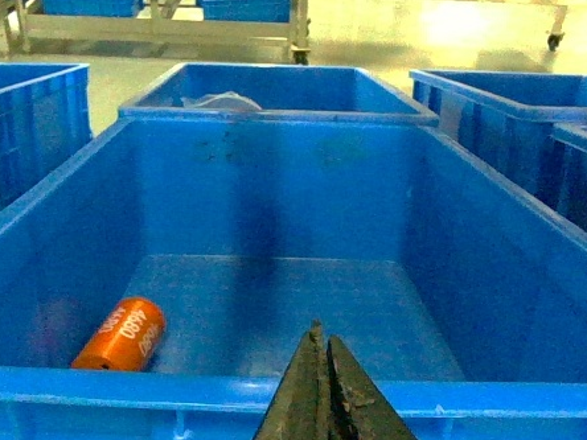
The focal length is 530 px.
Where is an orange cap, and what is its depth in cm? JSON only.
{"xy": [118, 336], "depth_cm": 38.2}
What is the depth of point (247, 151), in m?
0.556
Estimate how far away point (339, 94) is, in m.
1.000
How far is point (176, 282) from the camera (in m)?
0.542
